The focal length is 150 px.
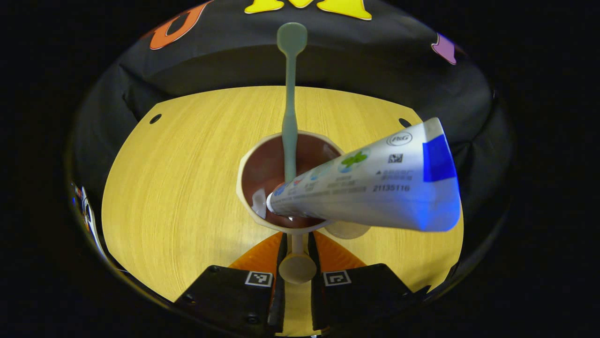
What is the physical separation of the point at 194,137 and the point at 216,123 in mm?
60

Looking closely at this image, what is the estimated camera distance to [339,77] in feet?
1.02

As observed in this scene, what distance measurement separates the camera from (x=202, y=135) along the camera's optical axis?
262 millimetres

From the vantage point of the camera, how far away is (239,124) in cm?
27.9

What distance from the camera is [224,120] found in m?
0.28

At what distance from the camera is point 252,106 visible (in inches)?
12.08

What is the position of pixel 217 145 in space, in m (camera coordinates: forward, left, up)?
(0.252, 0.154, 0.058)

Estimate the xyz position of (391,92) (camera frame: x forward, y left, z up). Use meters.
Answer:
(0.333, -0.284, 0.279)

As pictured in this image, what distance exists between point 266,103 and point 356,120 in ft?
0.70

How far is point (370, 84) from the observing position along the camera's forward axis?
12.53 inches

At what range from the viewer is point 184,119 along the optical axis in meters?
0.28

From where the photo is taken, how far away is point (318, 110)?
0.31 metres

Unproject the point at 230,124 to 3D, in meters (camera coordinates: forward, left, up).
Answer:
(0.278, 0.144, 0.115)

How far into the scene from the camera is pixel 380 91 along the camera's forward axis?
339mm
